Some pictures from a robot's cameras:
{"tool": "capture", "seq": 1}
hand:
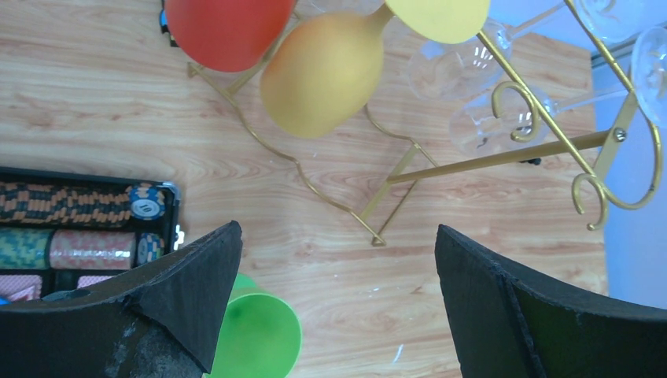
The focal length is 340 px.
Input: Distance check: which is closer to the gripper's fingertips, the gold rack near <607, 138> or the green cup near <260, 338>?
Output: The gold rack.
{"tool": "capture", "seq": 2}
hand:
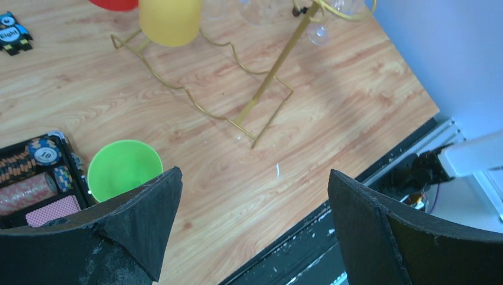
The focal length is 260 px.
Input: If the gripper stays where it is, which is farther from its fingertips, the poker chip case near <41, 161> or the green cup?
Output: The poker chip case.
